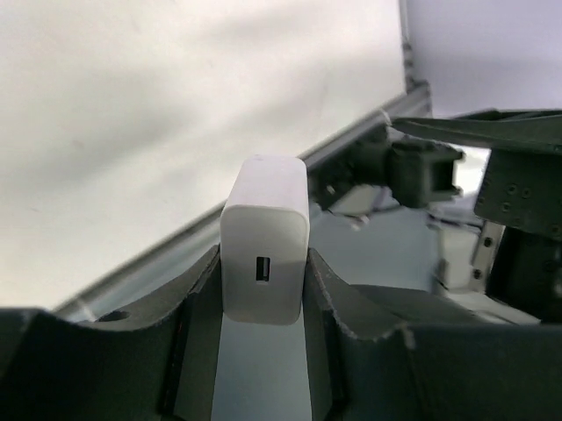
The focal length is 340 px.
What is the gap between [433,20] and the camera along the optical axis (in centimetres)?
61.3

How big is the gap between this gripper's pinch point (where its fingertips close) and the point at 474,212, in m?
0.127

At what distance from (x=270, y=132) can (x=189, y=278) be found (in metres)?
0.325

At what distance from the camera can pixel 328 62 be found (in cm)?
46.2

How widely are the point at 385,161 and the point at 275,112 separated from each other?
161 millimetres

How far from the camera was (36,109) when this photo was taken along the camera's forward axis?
0.243 m

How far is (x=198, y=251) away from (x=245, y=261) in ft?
0.804

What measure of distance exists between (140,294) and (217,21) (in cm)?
27.3

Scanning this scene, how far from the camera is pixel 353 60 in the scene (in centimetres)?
50.0

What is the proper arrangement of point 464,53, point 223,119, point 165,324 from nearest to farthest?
point 165,324, point 223,119, point 464,53

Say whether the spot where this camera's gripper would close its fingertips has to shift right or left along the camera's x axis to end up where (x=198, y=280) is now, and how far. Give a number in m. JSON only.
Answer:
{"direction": "left", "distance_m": 0.018}

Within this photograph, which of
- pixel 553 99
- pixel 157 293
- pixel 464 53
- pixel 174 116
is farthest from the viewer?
pixel 464 53

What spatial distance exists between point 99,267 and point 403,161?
346 millimetres

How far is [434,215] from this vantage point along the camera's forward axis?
2.578ft

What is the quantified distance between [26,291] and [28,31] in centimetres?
18.7

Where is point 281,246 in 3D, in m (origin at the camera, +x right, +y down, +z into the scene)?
(0.001, 0.012, 0.124)

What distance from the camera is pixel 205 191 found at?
357 millimetres

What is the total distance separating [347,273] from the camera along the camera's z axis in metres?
0.578

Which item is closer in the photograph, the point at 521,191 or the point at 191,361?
the point at 191,361

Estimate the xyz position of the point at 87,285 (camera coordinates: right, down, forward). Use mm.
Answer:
(-163, 61, 288)

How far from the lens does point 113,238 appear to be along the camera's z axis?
0.975 ft

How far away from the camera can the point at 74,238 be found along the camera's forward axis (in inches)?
10.81

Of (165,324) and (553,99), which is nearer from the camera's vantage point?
(165,324)

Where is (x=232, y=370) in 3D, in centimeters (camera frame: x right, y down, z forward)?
(-5.9, 19.5, 42.3)

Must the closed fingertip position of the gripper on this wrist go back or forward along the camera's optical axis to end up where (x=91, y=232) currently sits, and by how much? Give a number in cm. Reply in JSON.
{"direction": "forward", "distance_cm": 13.4}

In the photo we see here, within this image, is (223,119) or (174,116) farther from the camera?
(223,119)

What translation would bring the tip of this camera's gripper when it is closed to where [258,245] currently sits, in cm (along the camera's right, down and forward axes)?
(-0.2, -0.6, -2.5)
